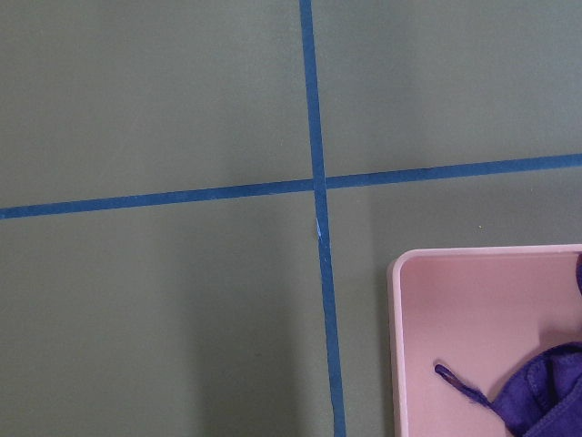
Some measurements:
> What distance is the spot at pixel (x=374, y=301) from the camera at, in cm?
34.7 centimeters
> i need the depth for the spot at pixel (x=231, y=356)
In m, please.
0.356 meters
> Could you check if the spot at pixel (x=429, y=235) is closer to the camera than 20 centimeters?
no
